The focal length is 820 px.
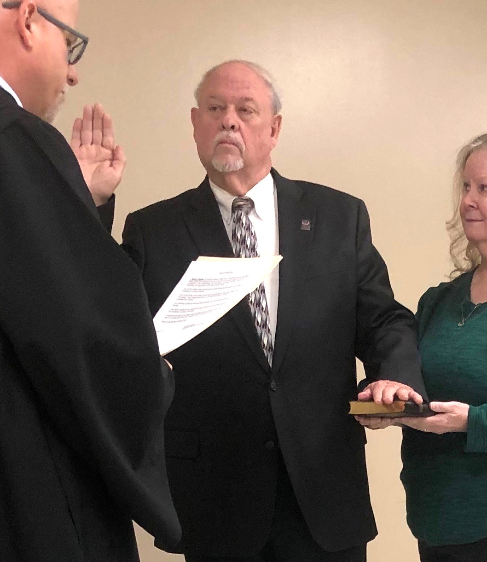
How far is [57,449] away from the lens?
45.2 inches

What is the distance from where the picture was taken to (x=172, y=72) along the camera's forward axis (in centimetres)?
259

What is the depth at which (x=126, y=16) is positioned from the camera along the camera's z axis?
2525 mm

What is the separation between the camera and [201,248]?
76.2 inches

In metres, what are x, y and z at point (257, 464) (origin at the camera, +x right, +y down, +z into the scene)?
(0.03, 0.40, 1.78)

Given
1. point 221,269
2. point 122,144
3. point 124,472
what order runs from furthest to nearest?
1. point 122,144
2. point 221,269
3. point 124,472

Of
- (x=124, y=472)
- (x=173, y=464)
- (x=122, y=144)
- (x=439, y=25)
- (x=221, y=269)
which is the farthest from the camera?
(x=439, y=25)

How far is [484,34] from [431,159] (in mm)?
570

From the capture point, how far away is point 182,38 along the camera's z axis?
261 cm

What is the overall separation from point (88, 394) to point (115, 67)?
5.35ft

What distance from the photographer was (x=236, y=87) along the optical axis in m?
2.05

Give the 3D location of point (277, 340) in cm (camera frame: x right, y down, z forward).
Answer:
(8, 13, 182)

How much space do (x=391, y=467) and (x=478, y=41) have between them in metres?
1.66

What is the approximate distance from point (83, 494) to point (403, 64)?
2331 mm

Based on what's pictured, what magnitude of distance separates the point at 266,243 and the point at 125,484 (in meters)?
0.92

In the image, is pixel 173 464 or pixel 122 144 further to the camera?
pixel 122 144

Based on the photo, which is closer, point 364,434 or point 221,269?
point 221,269

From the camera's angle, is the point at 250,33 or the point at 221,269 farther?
the point at 250,33

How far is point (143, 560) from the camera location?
8.14 ft

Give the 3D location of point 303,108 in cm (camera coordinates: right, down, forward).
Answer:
(20, -59, 284)

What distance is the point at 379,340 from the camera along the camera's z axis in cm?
188

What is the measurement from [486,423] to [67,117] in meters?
1.48

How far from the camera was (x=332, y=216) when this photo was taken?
1.98m
